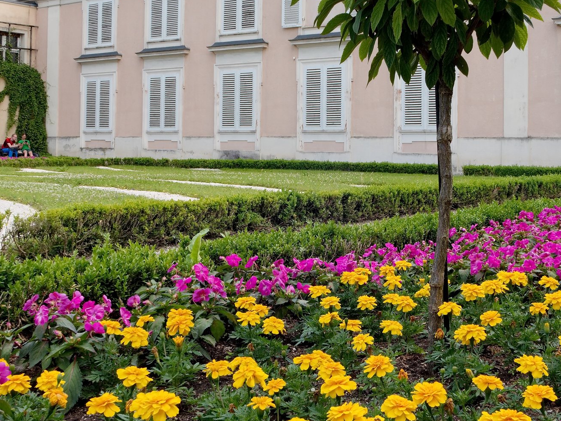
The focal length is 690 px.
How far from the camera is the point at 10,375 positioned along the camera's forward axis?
2.27m

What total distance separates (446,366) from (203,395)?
36.2 inches

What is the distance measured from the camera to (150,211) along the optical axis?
265 inches

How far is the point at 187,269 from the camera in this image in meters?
3.50

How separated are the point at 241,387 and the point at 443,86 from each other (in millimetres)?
1514

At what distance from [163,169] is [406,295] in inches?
639

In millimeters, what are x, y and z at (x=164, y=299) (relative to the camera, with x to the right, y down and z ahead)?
(-512, 393, 3103)

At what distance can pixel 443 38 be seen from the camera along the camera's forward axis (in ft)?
8.57

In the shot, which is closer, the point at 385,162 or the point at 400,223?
the point at 400,223

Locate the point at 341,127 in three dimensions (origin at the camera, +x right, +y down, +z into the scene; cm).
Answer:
(171, -229, 1904)

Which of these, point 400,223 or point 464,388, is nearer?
point 464,388

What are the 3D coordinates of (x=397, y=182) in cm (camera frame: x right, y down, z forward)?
(212, -50, 1229)

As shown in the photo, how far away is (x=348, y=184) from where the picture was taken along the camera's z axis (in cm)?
1173

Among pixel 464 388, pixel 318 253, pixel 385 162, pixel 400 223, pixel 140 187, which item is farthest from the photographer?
pixel 385 162

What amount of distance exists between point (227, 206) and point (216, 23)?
14918 millimetres

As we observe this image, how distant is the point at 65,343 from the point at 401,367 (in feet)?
4.08

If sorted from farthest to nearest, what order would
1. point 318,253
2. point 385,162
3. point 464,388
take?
point 385,162
point 318,253
point 464,388

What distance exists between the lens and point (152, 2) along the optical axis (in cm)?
2212

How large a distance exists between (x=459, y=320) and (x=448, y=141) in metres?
0.82

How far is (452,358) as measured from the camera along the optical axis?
2.54 m

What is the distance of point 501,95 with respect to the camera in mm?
16713

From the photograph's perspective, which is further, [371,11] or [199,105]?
[199,105]

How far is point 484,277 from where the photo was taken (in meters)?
3.62
